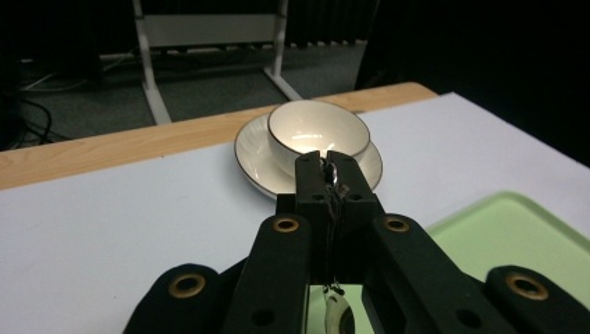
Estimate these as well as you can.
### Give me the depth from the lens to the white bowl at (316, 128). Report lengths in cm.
37.8 centimetres

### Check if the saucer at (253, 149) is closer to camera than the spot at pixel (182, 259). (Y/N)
N

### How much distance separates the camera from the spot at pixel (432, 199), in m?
0.383 metres

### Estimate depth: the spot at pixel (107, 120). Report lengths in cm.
142.4 centimetres

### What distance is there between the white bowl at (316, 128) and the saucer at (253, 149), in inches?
3.3 inches

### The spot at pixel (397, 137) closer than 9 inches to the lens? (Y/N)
N

